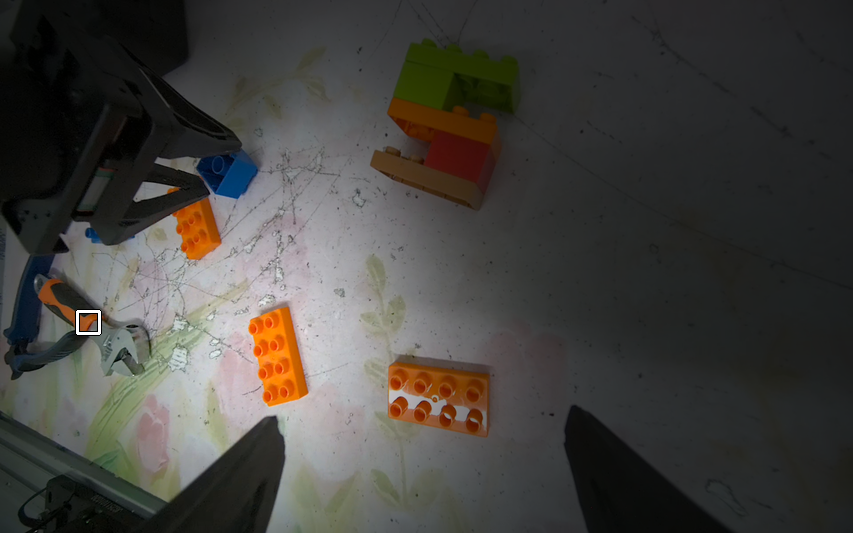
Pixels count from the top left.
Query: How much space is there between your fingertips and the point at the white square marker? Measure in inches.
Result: 15.7 in away.
